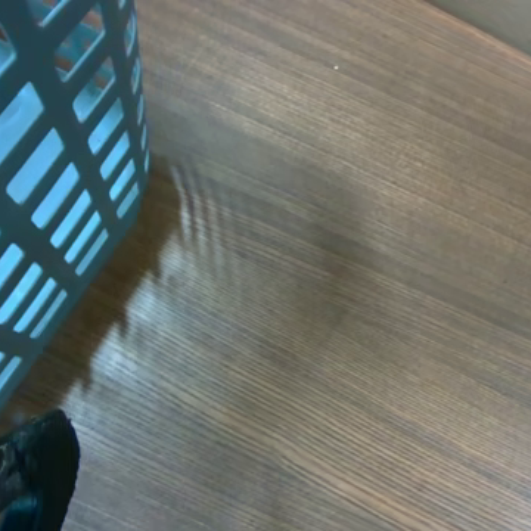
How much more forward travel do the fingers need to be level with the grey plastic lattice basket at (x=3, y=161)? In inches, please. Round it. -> Looks like 3 in.
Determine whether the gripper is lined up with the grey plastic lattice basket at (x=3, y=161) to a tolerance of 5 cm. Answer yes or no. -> No
